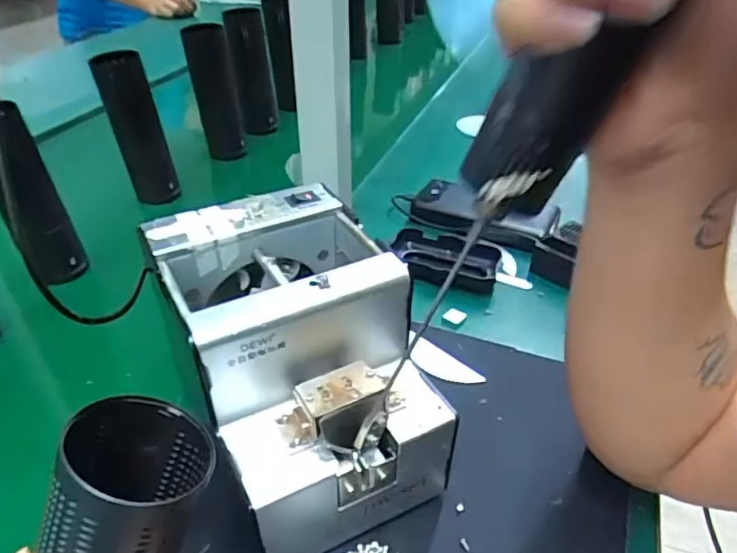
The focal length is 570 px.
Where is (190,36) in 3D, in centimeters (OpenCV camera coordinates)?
(-22.8, -30.2, 75.9)

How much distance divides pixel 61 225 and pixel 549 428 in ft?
1.614

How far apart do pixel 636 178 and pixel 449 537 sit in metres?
0.237

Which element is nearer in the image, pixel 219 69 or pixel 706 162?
pixel 706 162

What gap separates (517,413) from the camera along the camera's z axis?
42.8 cm

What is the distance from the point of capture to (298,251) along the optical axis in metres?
0.381

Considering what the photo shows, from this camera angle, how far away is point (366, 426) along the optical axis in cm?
30.3

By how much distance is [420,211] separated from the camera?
25.49 inches

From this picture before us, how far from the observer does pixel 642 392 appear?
0.297m

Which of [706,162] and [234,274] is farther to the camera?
[234,274]

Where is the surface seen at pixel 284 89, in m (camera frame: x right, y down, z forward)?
(-0.133, -0.289, 0.928)

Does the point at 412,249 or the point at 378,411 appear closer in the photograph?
the point at 378,411

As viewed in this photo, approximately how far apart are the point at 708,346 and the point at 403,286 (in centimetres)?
15.3

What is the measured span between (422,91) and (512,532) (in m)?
1.774

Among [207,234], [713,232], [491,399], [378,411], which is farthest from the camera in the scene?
[491,399]

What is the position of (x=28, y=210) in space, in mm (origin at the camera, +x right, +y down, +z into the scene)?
(-323, -60, 545)

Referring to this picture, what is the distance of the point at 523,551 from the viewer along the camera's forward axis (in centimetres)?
33.3

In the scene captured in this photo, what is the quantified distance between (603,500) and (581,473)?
0.023 meters

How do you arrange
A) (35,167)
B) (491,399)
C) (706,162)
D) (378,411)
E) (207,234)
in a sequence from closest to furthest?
(706,162) < (378,411) < (207,234) < (491,399) < (35,167)

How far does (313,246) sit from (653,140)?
22.9cm

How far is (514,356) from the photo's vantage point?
47.8cm

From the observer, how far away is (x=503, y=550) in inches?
13.13

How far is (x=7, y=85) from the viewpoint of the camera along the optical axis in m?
1.102
